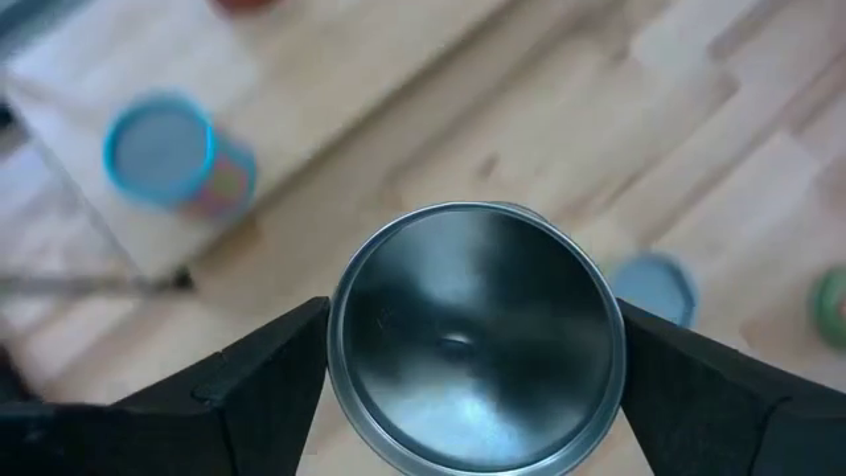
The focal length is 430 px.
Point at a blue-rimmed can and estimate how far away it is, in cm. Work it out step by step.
Pixel: (180, 167)
Edges: (166, 207), (199, 107)
Apparent size = sqrt((199 - 166)**2 + (207 - 107)**2) = 105 px
True size ~ 5.7 cm
Distance = focal length * true size / apparent size = 430 * 5.7 / 105 = 23.3 cm
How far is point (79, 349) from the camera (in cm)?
31.6
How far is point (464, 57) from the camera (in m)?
0.34
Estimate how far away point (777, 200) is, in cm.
32.7
